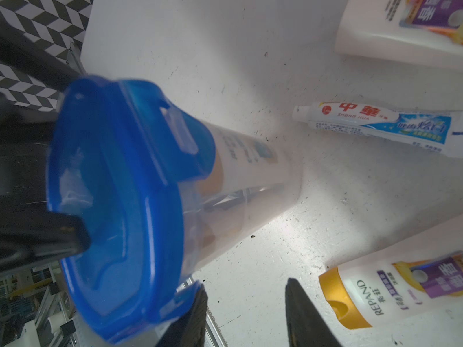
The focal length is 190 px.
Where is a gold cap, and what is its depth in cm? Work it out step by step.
Location: (336, 294)
Endpoints: (332, 308), (350, 298)
Size in pixels = sqrt((350 - 332)^2 + (308 - 298)^2) = 21 px
Actual size ≈ 1.6 cm
Depth = focal length * actual size / size in pixels = 190 * 1.6 / 21 = 14.5 cm
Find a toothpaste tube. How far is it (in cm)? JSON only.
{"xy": [436, 130], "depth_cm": 11.8}
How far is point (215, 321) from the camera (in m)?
0.236
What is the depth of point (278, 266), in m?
0.187
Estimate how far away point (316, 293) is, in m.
0.169
